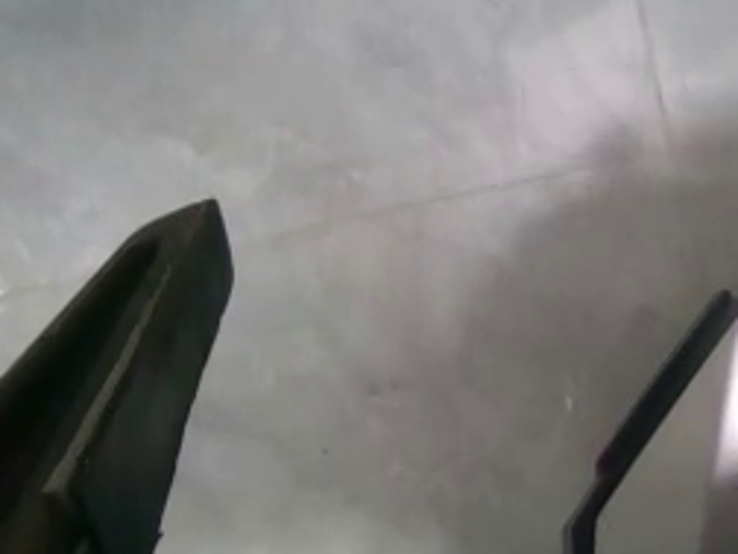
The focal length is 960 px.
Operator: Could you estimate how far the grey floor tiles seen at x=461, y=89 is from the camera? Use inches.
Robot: About 28.2 inches.
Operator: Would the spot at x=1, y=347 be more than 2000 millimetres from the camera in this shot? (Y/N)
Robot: N.
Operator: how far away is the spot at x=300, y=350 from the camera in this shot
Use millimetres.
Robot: About 734 millimetres.
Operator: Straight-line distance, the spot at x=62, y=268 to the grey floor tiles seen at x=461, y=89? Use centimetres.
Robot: About 32.7 centimetres.
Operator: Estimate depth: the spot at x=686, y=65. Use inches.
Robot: About 26.9 inches.
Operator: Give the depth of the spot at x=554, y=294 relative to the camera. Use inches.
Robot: About 27.5 inches.
